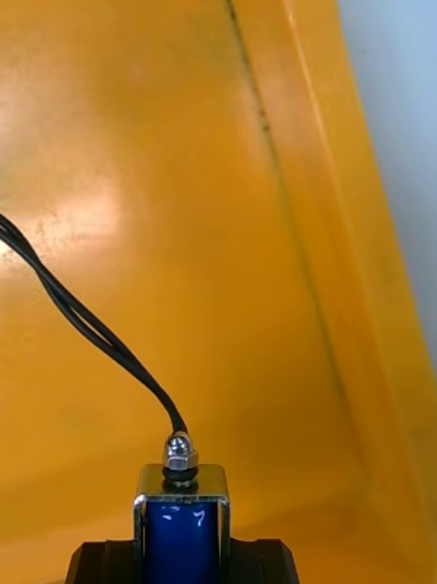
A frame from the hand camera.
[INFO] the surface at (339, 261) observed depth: 8.0 in.
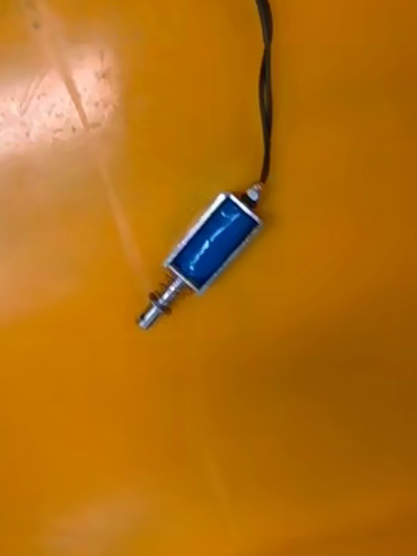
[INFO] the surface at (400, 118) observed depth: 7.6 in.
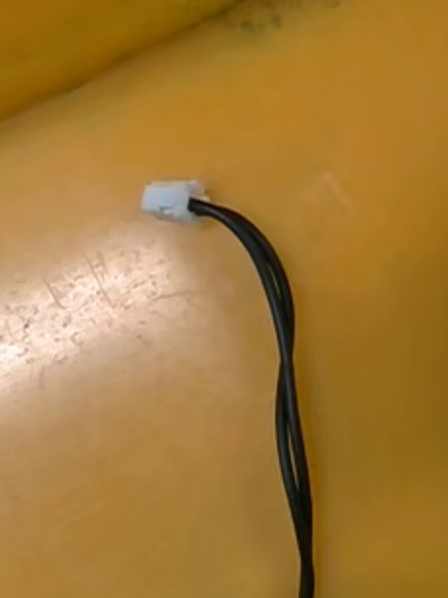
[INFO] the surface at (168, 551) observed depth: 4.4 in.
